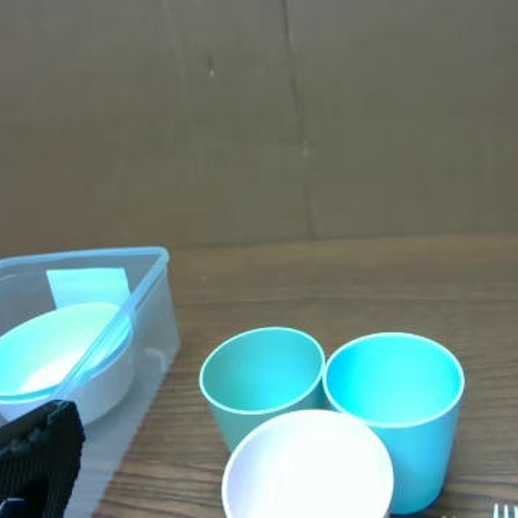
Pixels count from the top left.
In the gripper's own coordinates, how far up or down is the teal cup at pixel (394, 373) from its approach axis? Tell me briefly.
It's 4.6 in down in the gripper's frame.
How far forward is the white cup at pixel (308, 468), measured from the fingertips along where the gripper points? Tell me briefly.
Around 3.5 in to go.
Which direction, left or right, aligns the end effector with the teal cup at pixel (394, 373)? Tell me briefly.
Easy: right.
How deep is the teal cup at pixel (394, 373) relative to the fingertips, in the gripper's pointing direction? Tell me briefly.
Close to 6.5 in.
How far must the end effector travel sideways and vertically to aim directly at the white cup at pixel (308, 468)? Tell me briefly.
0.2 in right and 4.5 in down.
